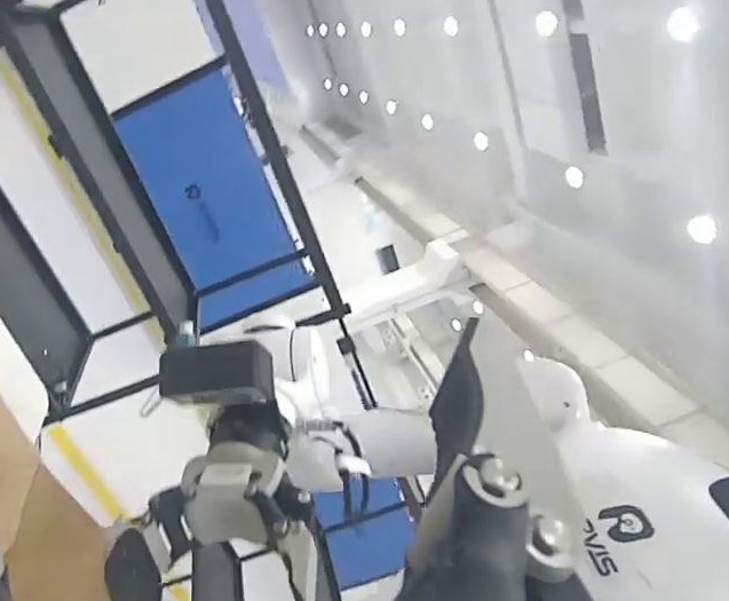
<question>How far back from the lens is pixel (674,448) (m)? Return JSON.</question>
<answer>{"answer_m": 0.6}</answer>
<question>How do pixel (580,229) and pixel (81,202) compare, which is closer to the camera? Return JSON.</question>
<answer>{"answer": "pixel (81,202)"}</answer>
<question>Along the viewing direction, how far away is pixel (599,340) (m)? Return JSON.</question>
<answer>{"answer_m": 5.7}</answer>
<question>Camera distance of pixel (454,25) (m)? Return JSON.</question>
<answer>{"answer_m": 5.4}</answer>
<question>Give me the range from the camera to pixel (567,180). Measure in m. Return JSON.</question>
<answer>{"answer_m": 5.7}</answer>
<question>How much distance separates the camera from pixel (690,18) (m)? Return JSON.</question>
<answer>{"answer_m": 4.2}</answer>
